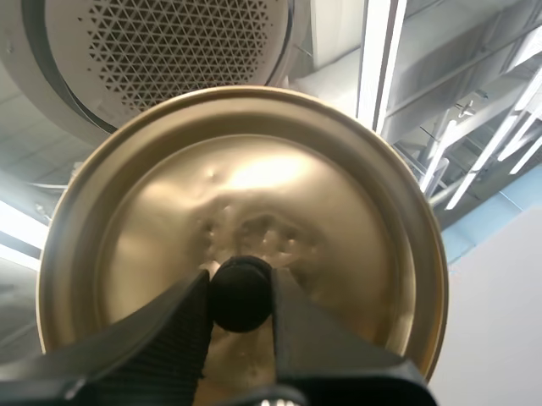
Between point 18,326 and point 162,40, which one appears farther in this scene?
point 18,326

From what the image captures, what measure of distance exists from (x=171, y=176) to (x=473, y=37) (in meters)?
3.721

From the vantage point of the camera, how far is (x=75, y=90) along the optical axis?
44.72 inches

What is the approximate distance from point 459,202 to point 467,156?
0.781m

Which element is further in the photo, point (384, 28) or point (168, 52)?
point (384, 28)

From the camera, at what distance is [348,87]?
111.40 inches

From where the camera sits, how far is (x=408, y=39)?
2913mm

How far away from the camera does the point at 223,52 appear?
1.311 m

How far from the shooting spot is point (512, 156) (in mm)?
5455

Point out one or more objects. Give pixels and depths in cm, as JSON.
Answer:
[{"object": "gold pot lid", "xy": [246, 212], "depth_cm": 15.2}]

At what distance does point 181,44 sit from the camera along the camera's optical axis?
3.919ft

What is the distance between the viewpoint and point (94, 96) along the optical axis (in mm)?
1173

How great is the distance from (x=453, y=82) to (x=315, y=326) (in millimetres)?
3960

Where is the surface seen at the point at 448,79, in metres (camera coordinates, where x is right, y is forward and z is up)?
(1.726, 3.290, 1.233)

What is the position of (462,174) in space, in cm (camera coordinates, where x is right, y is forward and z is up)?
(290.7, 512.3, 43.0)

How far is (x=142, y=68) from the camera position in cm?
118.2

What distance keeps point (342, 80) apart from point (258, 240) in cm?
296.8

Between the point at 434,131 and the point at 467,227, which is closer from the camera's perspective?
the point at 434,131
